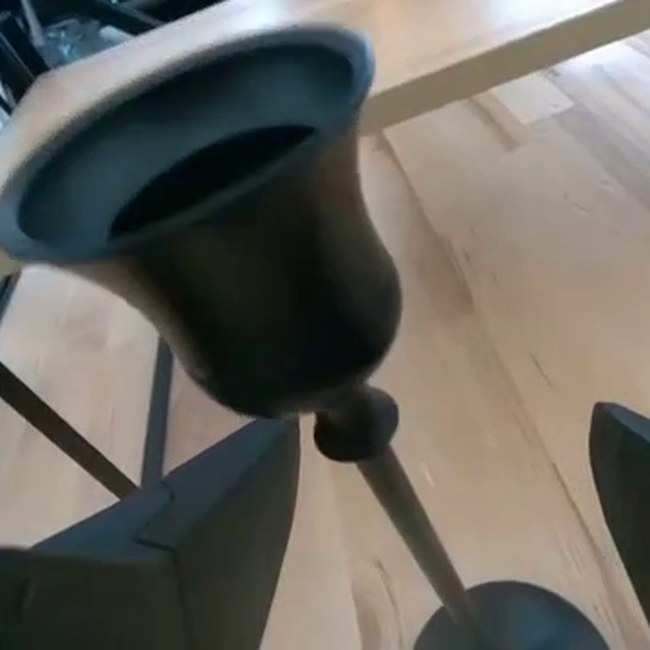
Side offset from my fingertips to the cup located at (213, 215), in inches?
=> For the cup located at (213, 215): 0.9 inches to the left.
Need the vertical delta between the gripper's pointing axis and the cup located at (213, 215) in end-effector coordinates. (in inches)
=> Approximately 1.9 inches up.
